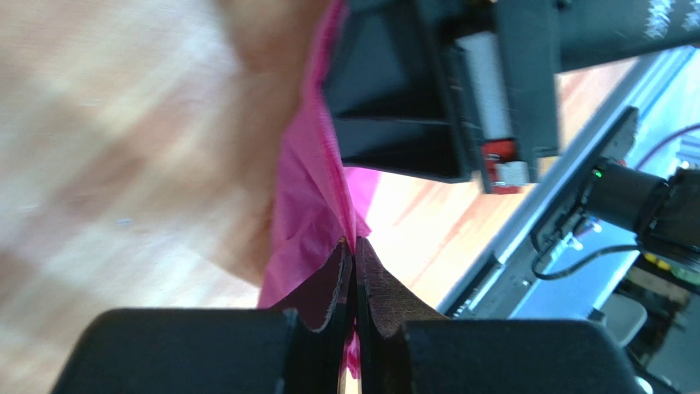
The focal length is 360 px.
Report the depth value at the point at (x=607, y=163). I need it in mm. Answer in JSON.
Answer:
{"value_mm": 385}
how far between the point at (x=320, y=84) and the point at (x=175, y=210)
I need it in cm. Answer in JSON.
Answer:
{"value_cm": 7.8}
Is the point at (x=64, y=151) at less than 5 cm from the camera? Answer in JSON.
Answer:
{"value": false}
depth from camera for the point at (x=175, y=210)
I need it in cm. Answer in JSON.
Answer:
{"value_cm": 14.5}
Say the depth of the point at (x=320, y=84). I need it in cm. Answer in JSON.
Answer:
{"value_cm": 12.7}
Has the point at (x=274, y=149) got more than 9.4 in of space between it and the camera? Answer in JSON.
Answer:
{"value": false}
